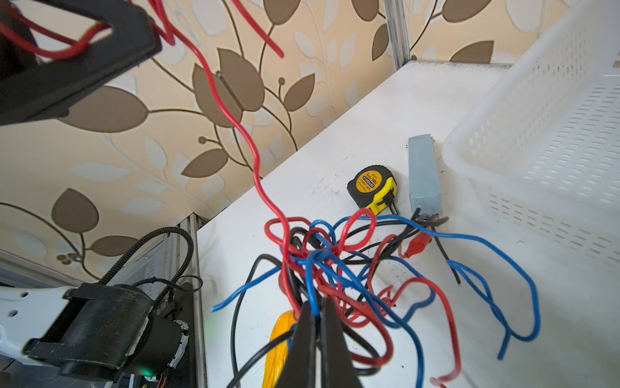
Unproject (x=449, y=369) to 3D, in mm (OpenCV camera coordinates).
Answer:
(120, 155, 198)

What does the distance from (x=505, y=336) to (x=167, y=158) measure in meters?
0.619

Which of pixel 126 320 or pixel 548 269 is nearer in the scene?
pixel 548 269

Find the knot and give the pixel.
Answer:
(322, 256)

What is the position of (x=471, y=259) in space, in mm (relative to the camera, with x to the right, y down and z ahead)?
(172, 75, 244)

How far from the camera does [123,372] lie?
264mm

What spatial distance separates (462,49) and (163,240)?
841 mm

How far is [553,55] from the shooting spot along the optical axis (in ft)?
0.863

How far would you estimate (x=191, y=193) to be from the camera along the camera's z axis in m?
0.550

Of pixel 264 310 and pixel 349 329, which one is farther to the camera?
pixel 264 310

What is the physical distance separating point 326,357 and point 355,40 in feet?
2.208

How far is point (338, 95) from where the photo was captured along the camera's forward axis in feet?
2.067

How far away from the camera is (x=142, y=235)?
1.772 feet

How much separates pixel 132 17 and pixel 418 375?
1.011 ft

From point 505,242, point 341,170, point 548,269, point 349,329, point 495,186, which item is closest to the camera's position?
point 349,329

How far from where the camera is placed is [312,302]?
8.7cm

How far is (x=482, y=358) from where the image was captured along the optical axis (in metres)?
0.194

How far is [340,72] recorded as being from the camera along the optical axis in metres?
0.603
